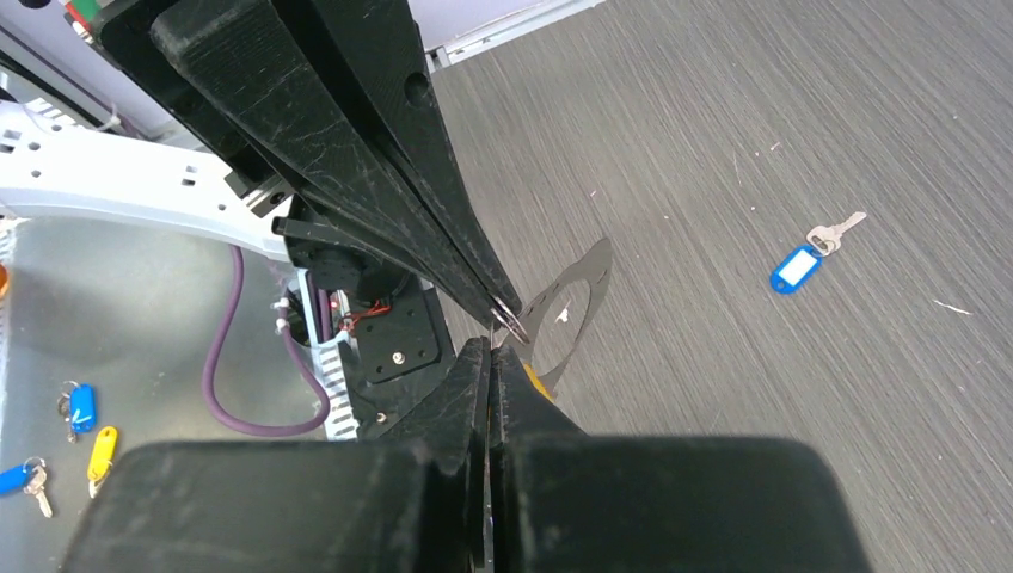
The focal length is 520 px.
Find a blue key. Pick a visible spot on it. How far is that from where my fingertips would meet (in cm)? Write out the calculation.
Where the fingertips would meet: at (489, 355), depth ≈ 14.9 cm
Blue key: at (83, 394), depth ≈ 50.2 cm
Forward = object depth - fingertip depth = 50.2 - 14.9 = 35.3 cm
Right of the fingertips ≈ -40.8 cm
Down from the fingertips ≈ 8.2 cm
Straight-line distance = √(forward² + right² + down²) = √(35.3² + (-40.8)² + 8.2²) = 54.6 cm
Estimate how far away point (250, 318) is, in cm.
50.4
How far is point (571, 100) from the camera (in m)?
0.52
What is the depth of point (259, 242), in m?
0.36
